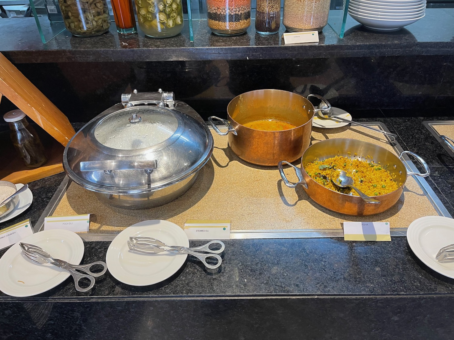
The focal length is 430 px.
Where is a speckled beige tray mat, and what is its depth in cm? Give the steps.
Pixel: (245, 197)
Edge pixels: (55, 211), (420, 189)
Size in the image = sqrt((420 - 55)^2 + (211 - 189)^2) = 366 px
Actual size: about 95.3 cm
Distance from the camera = focal length * actual size / size in the image = 430 * 95.3 / 366 = 112.0 cm
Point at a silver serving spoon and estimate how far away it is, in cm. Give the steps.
Pixel: (328, 115)
Edge pixels: (307, 98), (395, 139)
Size in the image = sqrt((395 - 307)^2 + (139 - 98)^2) = 97 px
Actual size: about 31.9 cm
Distance from the camera = focal length * actual size / size in the image = 430 * 31.9 / 97 = 141.4 cm
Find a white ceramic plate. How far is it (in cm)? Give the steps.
Pixel: (146, 263)
Edge pixels: (109, 270), (186, 236)
Size in the image = sqrt((186 - 109)^2 + (270 - 236)^2) = 84 px
Actual size: about 19.0 cm
Distance from the camera = focal length * actual size / size in the image = 430 * 19.0 / 84 = 97.3 cm
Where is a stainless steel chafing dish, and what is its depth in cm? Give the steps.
Pixel: (139, 151)
Edge pixels: (66, 172), (210, 132)
Size in the image = sqrt((210 - 66)^2 + (172 - 132)^2) = 149 px
Actual size: about 36.1 cm
Distance from the camera = focal length * actual size / size in the image = 430 * 36.1 / 149 = 104.2 cm
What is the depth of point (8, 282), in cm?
92.9
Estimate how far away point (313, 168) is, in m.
1.163
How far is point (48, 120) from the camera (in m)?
1.109
